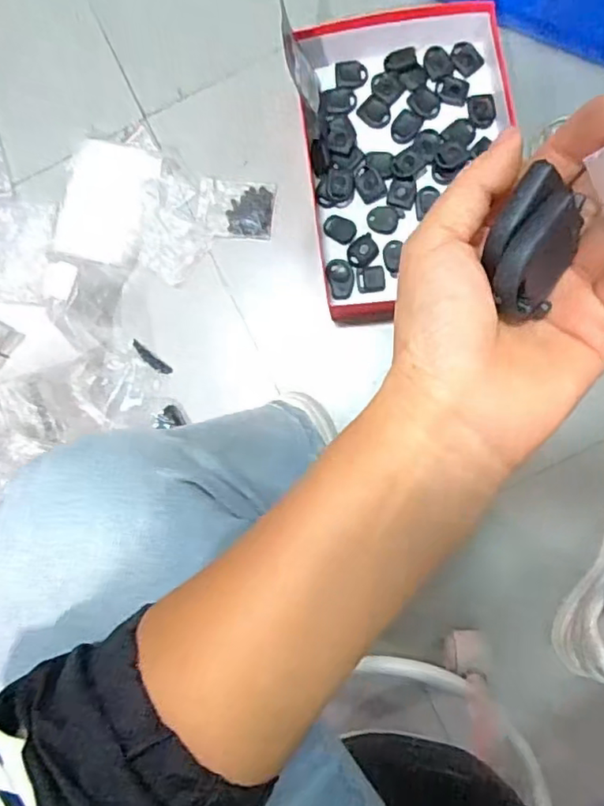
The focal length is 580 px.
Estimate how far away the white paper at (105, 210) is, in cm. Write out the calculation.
Opposite edges: (122, 145), (90, 262)
Real size ≈ 14.5 cm
Size in the image = sqrt((122 - 90)^2 + (262 - 145)^2) = 121 px
Depth = focal length * real size / size in the image = 580 * 14.5 / 121 = 69.5 cm
